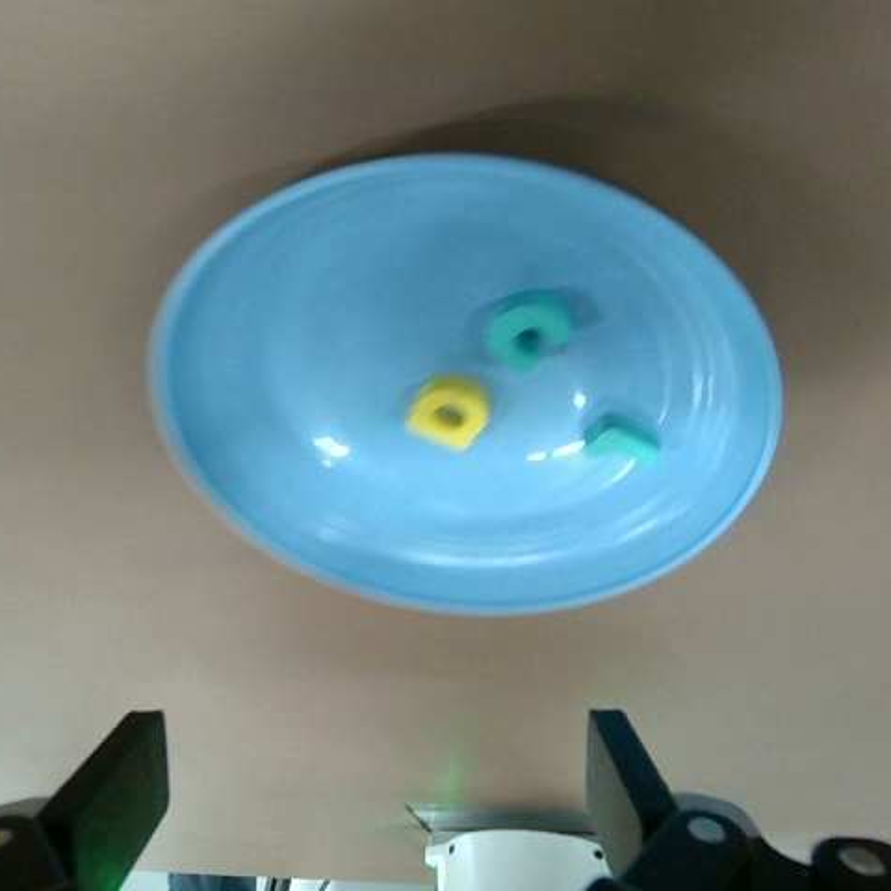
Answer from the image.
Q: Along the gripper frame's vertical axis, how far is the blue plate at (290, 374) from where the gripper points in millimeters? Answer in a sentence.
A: I'd say 82 mm up.
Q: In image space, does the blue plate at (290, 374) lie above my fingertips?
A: Yes.
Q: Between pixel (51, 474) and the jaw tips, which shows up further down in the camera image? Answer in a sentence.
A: The jaw tips are further down in the camera image.
